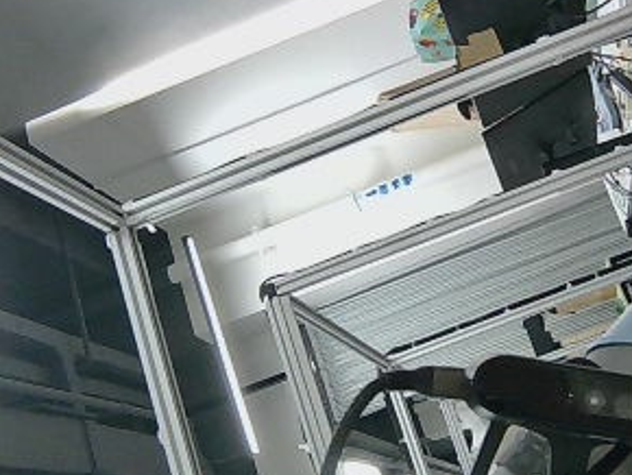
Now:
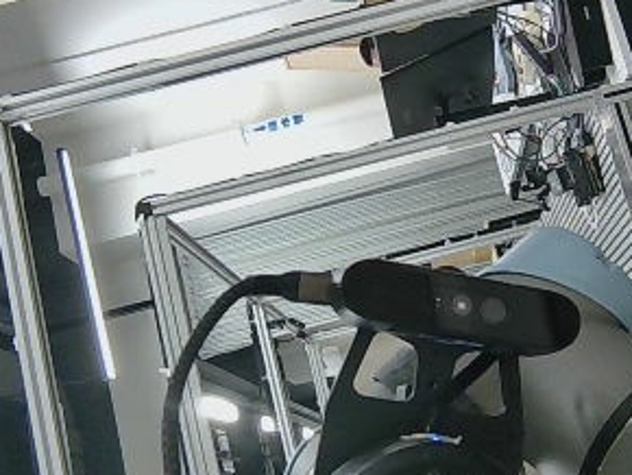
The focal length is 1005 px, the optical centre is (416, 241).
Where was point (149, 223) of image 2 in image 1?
[274, 303]
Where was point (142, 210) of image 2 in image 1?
[267, 291]
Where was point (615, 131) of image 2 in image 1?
out of view
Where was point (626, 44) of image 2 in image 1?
out of view
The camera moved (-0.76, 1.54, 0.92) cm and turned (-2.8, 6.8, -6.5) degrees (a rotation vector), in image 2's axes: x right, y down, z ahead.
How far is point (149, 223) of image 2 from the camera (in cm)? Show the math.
In image 1: (274, 303)
Lens distortion: small
Corrected for the turn = (274, 303) rotated by (2.8, -6.8, 6.5) degrees = (147, 231)
Disparity in y = 231 − 223 = 8 px, too small to triangulate
Depth ≈ 211.2 cm
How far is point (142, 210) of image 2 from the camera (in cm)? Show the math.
In image 1: (267, 291)
Lens distortion: small
Corrected for the turn = (267, 291) rotated by (2.8, -6.8, 6.5) degrees = (141, 218)
Disparity in y = 218 − 210 = 8 px, too small to triangulate
Depth ≈ 211.5 cm
